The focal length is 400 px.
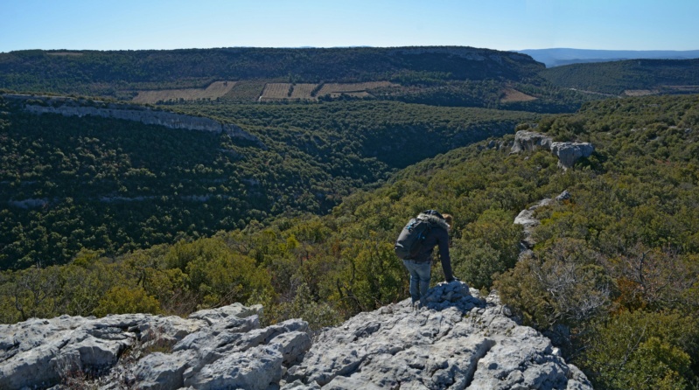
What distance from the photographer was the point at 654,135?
3400cm

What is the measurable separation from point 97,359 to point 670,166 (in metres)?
33.2

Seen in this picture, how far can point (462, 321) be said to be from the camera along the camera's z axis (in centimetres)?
728

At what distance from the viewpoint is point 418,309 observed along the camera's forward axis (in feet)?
26.3

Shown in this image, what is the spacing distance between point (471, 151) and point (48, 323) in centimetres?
5237

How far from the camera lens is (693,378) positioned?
766 centimetres

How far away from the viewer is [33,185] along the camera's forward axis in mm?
37000

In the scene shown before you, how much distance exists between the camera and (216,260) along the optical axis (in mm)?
15242

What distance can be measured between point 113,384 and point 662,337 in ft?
33.0

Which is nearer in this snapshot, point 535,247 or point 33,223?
point 535,247

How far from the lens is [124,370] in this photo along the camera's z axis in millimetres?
6203

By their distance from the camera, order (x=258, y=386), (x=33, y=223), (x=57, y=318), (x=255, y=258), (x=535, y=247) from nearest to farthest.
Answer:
(x=258, y=386), (x=57, y=318), (x=535, y=247), (x=255, y=258), (x=33, y=223)

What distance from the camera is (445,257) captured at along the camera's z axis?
26.7ft

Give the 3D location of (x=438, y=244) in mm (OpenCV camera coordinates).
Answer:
(1826, 1011, 8109)

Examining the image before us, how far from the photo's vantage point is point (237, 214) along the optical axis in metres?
44.6

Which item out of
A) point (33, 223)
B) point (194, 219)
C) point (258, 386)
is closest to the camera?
point (258, 386)

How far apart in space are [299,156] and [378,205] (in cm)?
3541

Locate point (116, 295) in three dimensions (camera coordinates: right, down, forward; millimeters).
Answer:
(-6210, 2673, 10578)

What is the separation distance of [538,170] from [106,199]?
3955cm

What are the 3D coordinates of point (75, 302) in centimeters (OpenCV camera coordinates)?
(-788, 309, 1141)

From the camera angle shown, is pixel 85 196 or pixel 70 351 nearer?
pixel 70 351

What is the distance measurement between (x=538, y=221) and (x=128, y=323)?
53.6 feet

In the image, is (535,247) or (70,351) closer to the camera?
(70,351)
